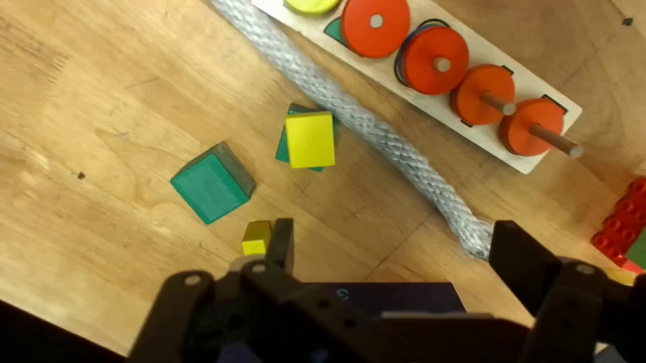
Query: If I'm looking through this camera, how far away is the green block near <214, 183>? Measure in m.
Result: about 0.21 m
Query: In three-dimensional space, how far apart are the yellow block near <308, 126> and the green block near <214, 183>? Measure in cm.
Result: about 6 cm
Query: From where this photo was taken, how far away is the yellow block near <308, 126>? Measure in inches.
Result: about 8 in
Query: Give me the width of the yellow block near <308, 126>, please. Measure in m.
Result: about 0.03 m
